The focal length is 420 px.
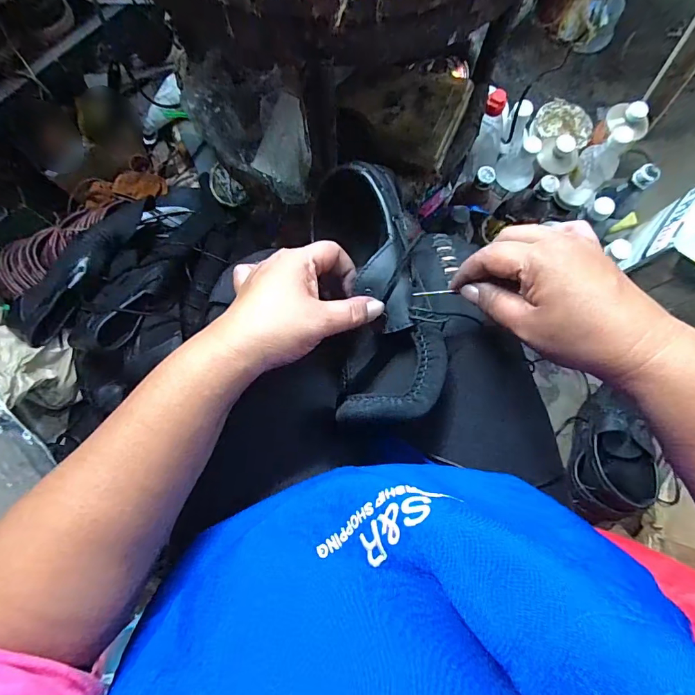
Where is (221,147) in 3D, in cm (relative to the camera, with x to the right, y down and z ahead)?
(-15.4, -24.5, 51.6)

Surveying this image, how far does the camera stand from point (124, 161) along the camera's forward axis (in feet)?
2.63

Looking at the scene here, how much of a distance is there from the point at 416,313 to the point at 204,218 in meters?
0.58

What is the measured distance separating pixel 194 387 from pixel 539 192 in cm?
62.7

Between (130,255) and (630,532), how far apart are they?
975 mm

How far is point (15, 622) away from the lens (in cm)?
19.8

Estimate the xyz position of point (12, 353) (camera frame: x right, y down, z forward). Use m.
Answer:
(-0.519, 0.009, 0.653)

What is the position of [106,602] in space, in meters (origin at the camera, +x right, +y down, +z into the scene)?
(-0.129, 0.137, 0.226)

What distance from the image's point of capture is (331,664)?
15.7cm

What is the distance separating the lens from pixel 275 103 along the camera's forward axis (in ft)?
1.50

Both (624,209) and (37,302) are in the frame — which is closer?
(37,302)

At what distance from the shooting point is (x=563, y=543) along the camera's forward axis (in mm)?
244

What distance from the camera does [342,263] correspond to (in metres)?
0.32

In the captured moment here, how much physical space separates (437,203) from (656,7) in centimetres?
70.0

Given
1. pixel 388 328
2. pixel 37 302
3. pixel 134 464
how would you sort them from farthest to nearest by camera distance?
pixel 37 302
pixel 388 328
pixel 134 464

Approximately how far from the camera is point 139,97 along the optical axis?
2.549 feet

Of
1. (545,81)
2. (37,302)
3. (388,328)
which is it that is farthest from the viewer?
(545,81)

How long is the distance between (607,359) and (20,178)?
2.872 ft

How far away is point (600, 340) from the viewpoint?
0.24 m

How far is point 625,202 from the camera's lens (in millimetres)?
711

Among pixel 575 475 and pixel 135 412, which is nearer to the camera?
pixel 135 412

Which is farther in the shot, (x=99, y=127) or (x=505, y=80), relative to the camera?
(x=505, y=80)

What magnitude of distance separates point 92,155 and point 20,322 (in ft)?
1.08
